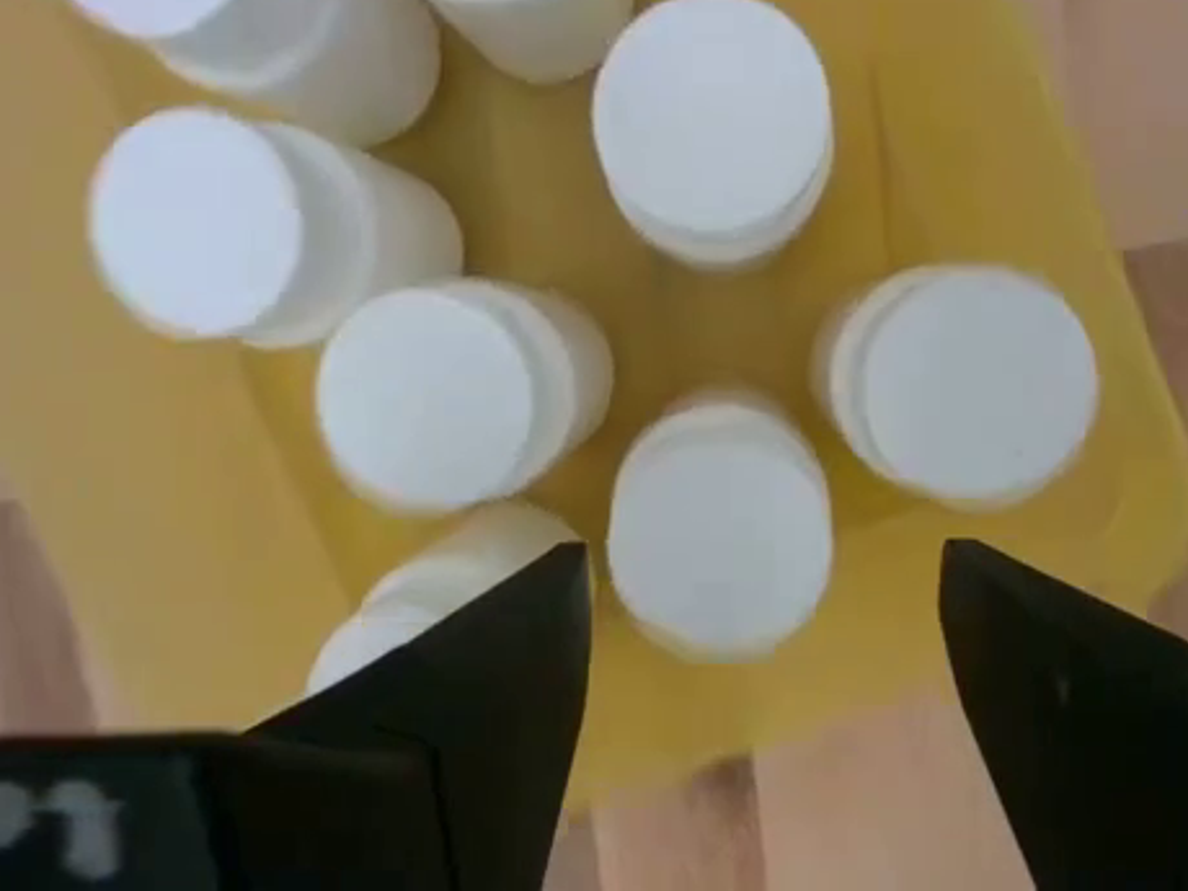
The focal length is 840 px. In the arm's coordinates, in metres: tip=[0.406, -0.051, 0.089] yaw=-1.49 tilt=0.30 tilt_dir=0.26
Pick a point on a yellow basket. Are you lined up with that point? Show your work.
Yellow basket: pixel (218, 551)
Where the gripper would land: (772, 549)
Error right in the picture: about -0.129 m
Error up in the picture: about -0.012 m
Picture right, in the arm's axes = (cos(yaw), sin(yaw)) = (cos(-1.49), sin(-1.49)) = (0.081, -0.997)
Picture up, in the arm's axes = (-sin(yaw), cos(yaw)) = (0.997, 0.081)
Move = error right * picture right + error up * picture up = -0.129 * (0.081, -0.997) + (-0.012) * (0.997, 0.081) = (-0.022, 0.128) m
New position = tip + move = (0.406, -0.051) + (-0.022, 0.128) = (0.384, 0.077) m
Length of the move = sqrt((-0.022)^2 + 0.128^2) = 0.130 m
Lined up (within 0.02 m)? 0.130 >= 0.02, so no
